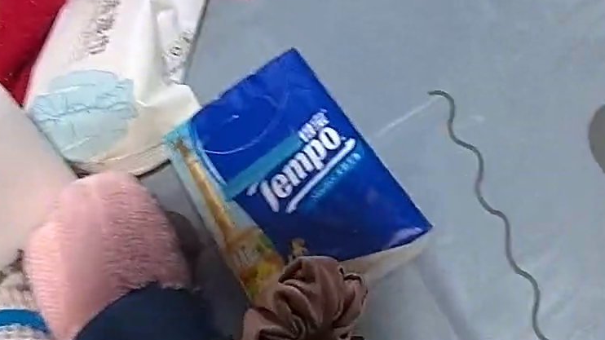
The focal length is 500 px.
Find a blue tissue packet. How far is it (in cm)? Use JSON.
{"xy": [277, 172], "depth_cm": 14.3}
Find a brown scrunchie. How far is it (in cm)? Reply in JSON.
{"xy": [299, 323], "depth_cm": 11.0}
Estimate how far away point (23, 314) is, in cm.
14.6
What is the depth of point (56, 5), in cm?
20.3
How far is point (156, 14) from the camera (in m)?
0.166
